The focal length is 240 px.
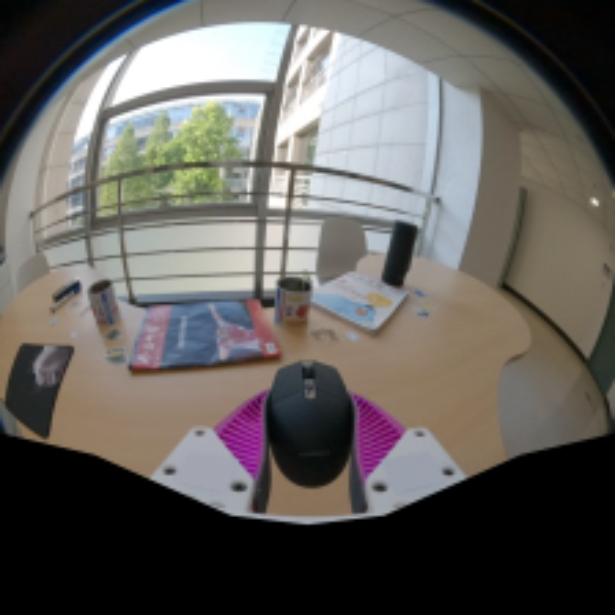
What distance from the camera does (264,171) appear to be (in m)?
1.493

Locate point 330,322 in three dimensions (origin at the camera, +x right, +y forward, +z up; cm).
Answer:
(5.0, 52.5, -3.5)

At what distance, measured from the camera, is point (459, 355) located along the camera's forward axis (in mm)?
466

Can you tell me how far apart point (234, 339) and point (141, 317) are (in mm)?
240

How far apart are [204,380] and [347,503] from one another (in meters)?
0.271

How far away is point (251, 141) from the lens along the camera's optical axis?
4.590 feet

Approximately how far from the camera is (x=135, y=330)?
1.312 ft

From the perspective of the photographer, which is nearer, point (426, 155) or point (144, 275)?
point (144, 275)

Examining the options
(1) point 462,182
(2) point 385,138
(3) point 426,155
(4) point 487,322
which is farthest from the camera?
(2) point 385,138

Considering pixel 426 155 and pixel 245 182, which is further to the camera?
pixel 426 155

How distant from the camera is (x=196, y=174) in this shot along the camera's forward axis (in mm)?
1368

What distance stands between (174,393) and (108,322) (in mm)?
275

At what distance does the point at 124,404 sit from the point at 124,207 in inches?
68.02

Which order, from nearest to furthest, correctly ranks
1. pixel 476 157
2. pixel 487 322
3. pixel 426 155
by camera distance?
pixel 487 322, pixel 476 157, pixel 426 155

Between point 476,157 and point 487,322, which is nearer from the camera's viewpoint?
point 487,322

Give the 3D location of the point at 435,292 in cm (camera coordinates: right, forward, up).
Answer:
(45.4, 77.2, 5.1)

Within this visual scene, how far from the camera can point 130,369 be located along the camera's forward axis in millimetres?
313

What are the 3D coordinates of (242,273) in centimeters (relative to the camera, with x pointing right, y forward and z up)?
(-51.4, 184.7, 26.6)

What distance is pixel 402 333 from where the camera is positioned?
521mm

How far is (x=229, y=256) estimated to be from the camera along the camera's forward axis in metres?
1.753

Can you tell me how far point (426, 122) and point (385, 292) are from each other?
2.402m

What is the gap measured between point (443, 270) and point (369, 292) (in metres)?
0.643

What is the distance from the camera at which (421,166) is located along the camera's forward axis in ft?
6.522
